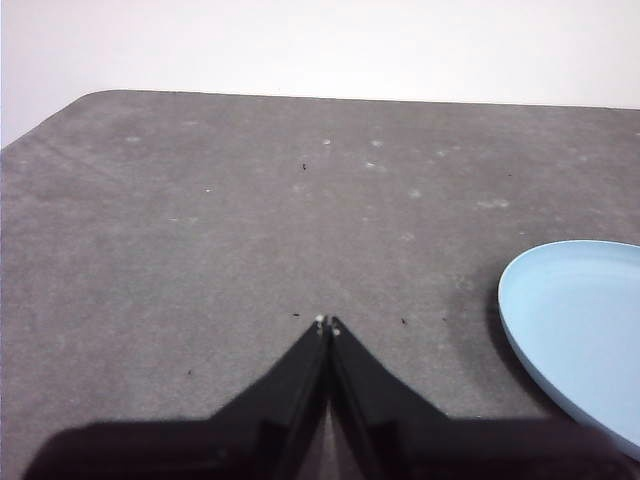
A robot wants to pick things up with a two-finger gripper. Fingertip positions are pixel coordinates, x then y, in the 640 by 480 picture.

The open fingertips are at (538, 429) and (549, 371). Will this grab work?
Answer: Yes

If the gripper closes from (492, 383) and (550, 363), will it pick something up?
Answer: Yes

